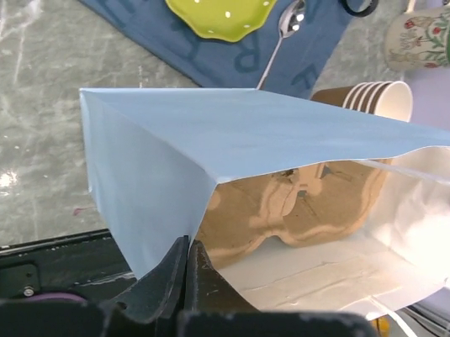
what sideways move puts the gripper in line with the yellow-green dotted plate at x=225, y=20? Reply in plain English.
Roughly 29 millimeters right for the yellow-green dotted plate at x=225, y=20.
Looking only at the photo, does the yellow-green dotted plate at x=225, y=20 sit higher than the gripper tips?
Yes.
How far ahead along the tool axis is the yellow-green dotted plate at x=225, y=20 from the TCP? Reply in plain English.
Something like 386 millimeters.
